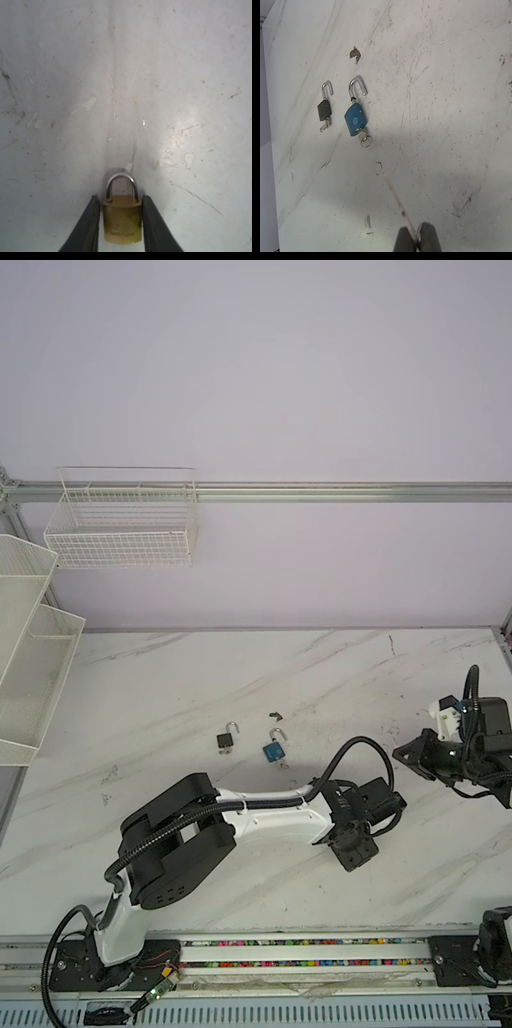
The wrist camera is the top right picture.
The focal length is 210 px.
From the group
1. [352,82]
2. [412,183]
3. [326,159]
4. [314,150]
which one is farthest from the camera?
[314,150]

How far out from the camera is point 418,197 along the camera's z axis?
0.258m

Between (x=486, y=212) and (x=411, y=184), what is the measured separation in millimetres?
96

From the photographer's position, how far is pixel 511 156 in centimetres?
17.2

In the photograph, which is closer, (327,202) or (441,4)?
(441,4)

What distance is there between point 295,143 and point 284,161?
0.349 feet

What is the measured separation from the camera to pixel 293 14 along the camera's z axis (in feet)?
1.771

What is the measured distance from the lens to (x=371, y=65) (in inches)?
12.39

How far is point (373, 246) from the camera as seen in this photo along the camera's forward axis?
0.336 meters

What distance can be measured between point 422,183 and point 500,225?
0.304 ft

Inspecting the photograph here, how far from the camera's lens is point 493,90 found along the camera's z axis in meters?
0.180

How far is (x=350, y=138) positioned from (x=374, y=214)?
0.394 ft

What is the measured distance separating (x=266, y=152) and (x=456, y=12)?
2.495ft

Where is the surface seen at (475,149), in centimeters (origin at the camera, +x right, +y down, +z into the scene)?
(8.7, 2.1, 19.7)

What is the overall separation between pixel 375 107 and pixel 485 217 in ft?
0.630

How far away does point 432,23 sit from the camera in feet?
0.743

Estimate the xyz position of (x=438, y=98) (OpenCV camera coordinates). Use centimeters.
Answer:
(5.8, -2.8, 22.7)

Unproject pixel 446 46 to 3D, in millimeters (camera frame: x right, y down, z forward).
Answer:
(64, -78, 214)

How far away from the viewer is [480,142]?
0.631ft

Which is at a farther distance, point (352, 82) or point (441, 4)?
point (352, 82)

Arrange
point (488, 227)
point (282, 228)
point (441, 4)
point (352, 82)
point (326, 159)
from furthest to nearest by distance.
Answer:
point (282, 228) → point (326, 159) → point (352, 82) → point (441, 4) → point (488, 227)

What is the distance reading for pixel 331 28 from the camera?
0.400 m

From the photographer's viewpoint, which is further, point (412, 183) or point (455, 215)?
point (412, 183)
